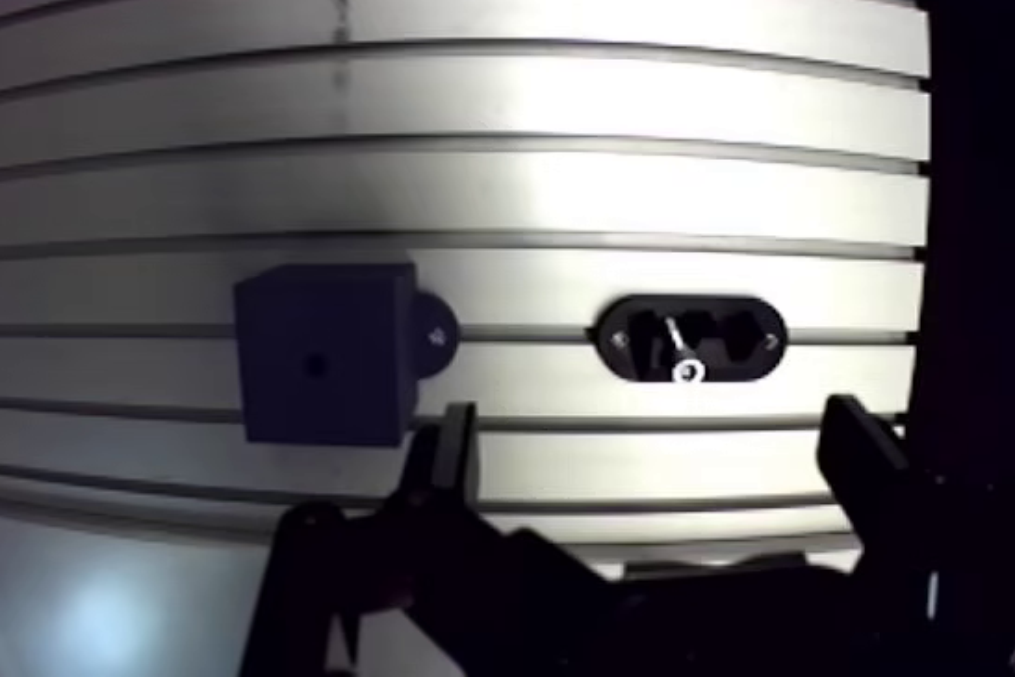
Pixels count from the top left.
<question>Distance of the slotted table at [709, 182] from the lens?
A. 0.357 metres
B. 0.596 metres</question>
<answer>A. 0.357 metres</answer>
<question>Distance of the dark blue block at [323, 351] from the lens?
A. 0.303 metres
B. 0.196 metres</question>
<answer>A. 0.303 metres</answer>
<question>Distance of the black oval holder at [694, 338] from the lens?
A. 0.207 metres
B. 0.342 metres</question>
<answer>B. 0.342 metres</answer>
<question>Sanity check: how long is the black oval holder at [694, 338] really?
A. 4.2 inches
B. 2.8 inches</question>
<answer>A. 4.2 inches</answer>
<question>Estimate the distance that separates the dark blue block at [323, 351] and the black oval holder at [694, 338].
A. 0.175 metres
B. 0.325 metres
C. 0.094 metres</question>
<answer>A. 0.175 metres</answer>
